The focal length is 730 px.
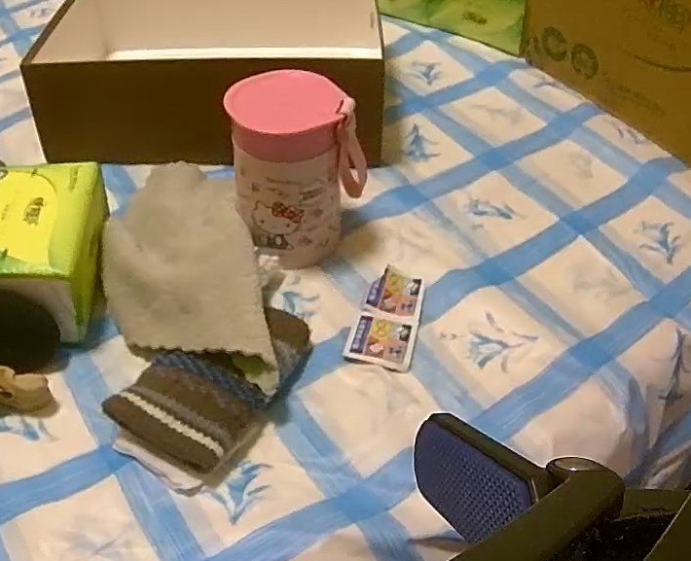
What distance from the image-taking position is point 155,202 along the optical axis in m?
0.625

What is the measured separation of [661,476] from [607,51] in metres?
0.446

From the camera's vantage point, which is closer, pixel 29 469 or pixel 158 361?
pixel 29 469

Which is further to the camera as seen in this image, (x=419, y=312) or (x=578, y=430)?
(x=419, y=312)

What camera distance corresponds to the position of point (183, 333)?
0.504 m

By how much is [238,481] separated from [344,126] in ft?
0.868

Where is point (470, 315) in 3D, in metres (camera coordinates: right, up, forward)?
(0.099, -0.028, 0.568)

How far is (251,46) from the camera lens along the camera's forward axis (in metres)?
0.858

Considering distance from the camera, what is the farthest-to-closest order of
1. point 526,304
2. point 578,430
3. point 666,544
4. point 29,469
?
point 526,304
point 578,430
point 29,469
point 666,544

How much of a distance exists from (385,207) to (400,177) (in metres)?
0.048

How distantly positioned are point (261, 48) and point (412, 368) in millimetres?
499

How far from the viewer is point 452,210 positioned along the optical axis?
0.658 m

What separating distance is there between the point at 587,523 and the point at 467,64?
0.824 meters

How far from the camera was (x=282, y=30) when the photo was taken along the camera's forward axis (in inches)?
33.31

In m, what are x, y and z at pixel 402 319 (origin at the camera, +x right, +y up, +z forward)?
(0.045, -0.030, 0.565)

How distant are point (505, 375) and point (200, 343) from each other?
0.734ft

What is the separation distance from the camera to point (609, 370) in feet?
1.715

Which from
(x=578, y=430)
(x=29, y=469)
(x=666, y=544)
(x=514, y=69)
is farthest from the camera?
(x=514, y=69)

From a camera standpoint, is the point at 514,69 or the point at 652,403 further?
the point at 514,69

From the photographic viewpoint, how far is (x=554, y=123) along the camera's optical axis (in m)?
0.762

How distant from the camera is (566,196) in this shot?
67.6cm

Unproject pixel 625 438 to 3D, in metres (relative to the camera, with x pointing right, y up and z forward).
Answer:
(0.210, -0.115, 0.501)

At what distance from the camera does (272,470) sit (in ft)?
1.542
